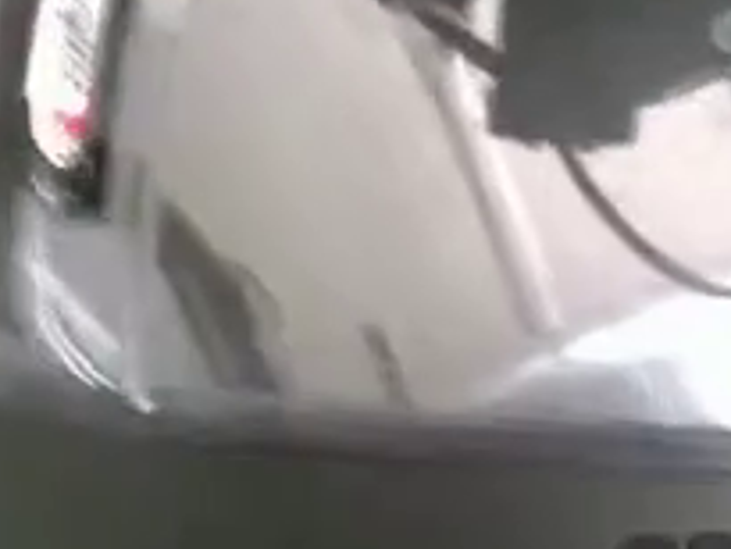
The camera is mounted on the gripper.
Operator: distance between the spot at (x=622, y=115) and the spot at (x=383, y=265)? Measure in cm.
Robot: 4.5 cm
Operator: How much distance separates the camera from the spot at (x=383, y=265)? Measure in cm.
Robot: 18.1 cm
Operator: distance from the spot at (x=386, y=201) to the spot at (x=650, y=197)? Measure in cm.
Robot: 4.2 cm
Operator: Guess how far the spot at (x=386, y=201) is from the lens. Measure in cm.
Robot: 18.4 cm
Operator: Camera-to-spot at (x=672, y=80) range? Measure in cm.
Robot: 18.6 cm
Operator: Find out if the spot at (x=622, y=115) is farther than 10 cm from the camera
True or false?
Robot: True
Operator: Say the depth of the spot at (x=629, y=87). Measure in cm.
Robot: 18.6 cm
Operator: Let me know the depth of the spot at (x=297, y=308). Measure in cm.
Robot: 18.0 cm
